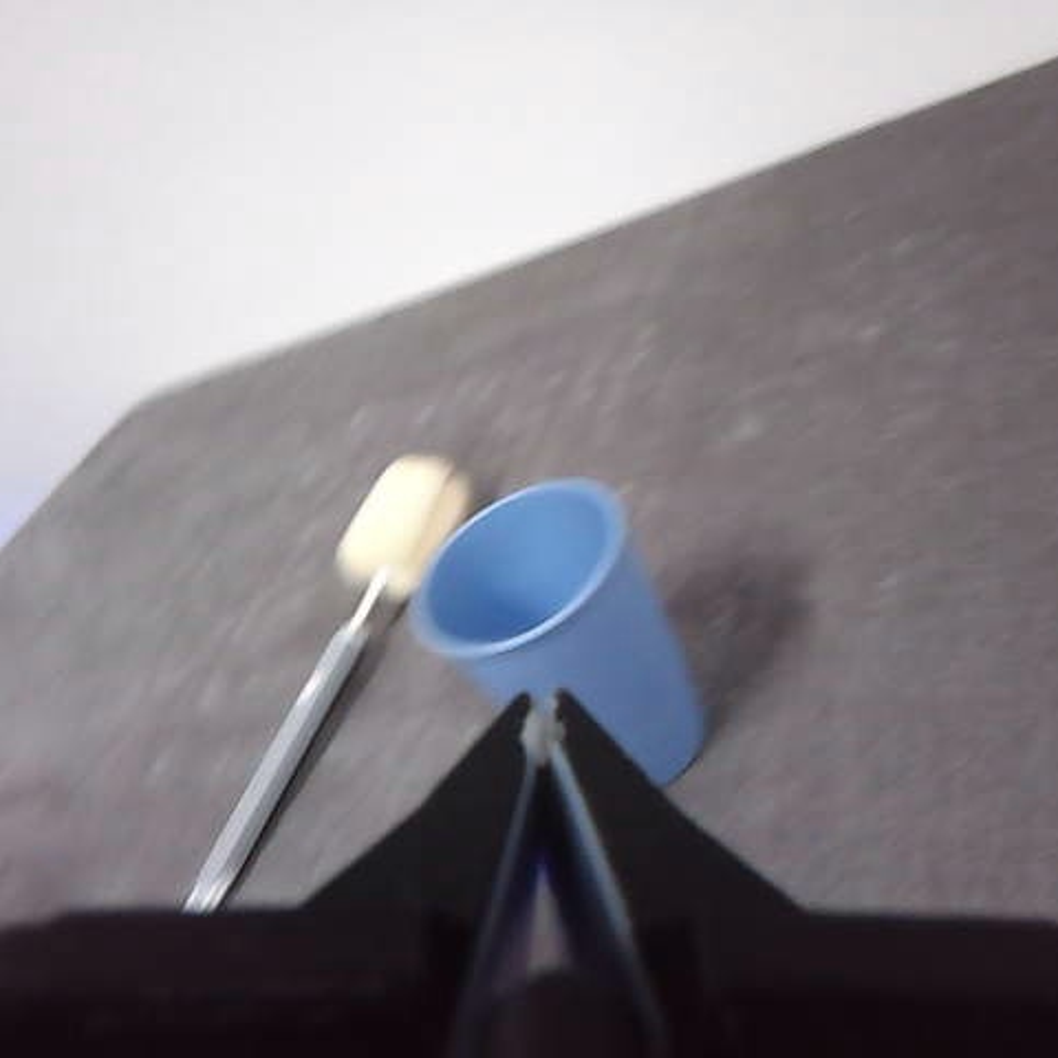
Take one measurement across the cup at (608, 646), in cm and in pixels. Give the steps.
Physical span ≈ 12.1 cm
Edges: (466, 523), (704, 729)
Apparent span = sqrt((704 - 466)^2 + (729 - 523)^2) = 315 px
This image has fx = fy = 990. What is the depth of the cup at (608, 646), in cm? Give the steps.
Distance from the camera = focal length * physical span / apparent span = 990 * 12.1 / 315 = 38.0 cm
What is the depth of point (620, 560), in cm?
32.6
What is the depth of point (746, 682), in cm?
39.7
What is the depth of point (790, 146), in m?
0.73
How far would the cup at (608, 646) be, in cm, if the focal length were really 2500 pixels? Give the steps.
Distance from the camera = focal length * physical span / apparent span = 2500 * 12.1 / 315 = 96.0 cm
